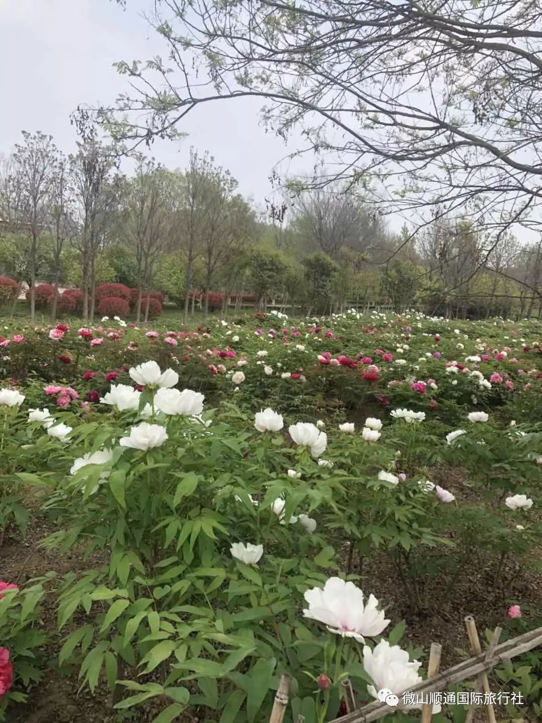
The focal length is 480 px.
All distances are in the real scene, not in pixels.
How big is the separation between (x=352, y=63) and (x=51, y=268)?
20.0 meters

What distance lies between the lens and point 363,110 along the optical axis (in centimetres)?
300

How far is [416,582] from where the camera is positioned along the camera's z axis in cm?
204

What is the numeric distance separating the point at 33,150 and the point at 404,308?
533 inches

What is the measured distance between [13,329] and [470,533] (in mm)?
5185

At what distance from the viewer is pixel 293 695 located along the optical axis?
0.77 metres

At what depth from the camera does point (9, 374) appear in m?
4.31

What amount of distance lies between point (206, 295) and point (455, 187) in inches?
524

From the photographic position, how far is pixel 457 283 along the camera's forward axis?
367cm

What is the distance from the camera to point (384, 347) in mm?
6309

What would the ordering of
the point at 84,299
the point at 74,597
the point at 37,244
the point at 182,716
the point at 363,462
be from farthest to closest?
the point at 37,244, the point at 84,299, the point at 363,462, the point at 182,716, the point at 74,597

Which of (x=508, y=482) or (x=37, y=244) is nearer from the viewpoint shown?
(x=508, y=482)

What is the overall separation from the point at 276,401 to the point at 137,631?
126 inches

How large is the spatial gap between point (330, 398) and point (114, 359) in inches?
82.4

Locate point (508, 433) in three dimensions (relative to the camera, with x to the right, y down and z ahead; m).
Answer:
(1.08, 0.32, 2.17)

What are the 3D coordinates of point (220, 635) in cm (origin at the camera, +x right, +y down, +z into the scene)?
(-9, 46, 80)

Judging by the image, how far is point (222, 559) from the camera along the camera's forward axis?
119 cm

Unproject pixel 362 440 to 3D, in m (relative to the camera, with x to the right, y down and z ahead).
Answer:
(0.39, 0.33, 2.01)

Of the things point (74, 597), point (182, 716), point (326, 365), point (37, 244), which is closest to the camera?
point (74, 597)

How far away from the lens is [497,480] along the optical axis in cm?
205

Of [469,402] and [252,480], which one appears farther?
[469,402]

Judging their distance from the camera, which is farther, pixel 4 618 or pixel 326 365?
pixel 326 365

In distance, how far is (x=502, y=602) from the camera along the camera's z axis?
2.08m
